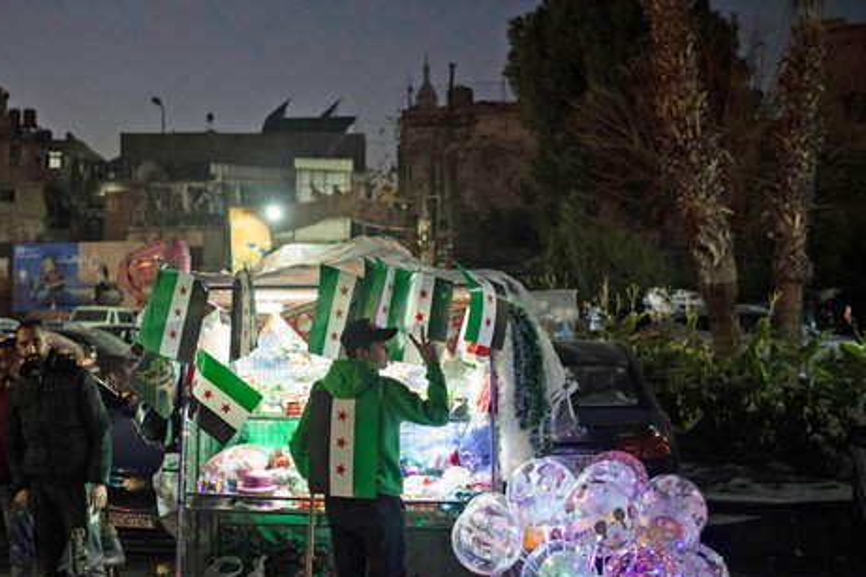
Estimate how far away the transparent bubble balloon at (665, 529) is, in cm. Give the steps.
Edge pixels: (639, 529), (701, 529)
Real size ≈ 35.1 cm
Size in pixels = 701 - 639 = 62 px
Focal length ≈ 1060 px
Distance from the camera = focal length * real size / size in pixels = 1060 * 35.1 / 62 = 600.1 cm
